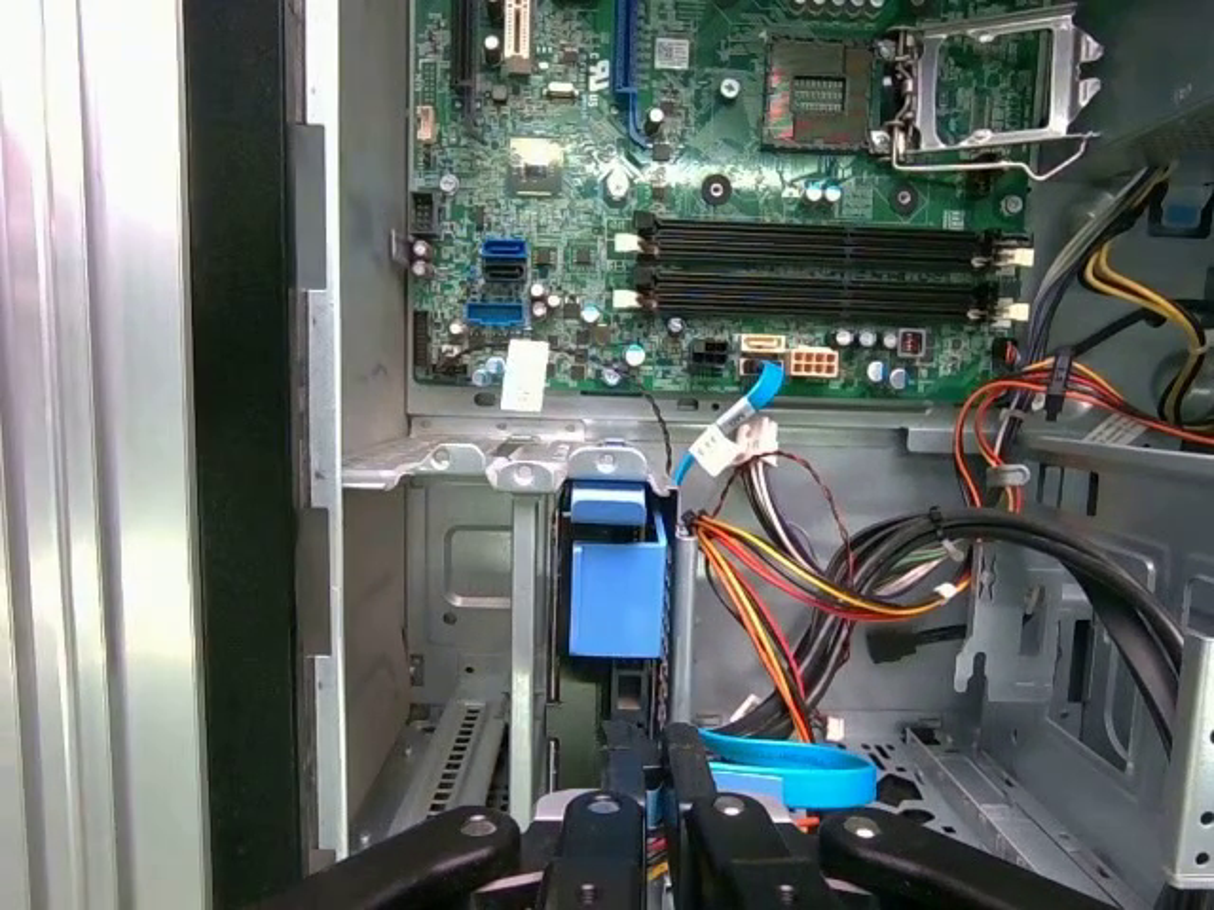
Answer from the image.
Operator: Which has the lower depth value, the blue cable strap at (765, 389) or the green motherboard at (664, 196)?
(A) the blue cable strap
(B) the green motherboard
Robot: A
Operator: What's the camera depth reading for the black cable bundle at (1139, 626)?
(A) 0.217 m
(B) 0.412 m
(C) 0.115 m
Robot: A
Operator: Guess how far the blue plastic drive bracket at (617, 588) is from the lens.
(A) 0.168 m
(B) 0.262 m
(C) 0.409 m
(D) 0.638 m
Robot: A
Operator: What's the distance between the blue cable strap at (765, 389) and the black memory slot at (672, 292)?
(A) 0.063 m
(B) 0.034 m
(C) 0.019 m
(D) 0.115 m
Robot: A
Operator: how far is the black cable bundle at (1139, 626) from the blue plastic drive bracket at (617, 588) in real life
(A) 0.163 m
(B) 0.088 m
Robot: A
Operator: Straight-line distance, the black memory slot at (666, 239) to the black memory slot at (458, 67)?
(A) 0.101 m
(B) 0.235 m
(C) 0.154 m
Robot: A
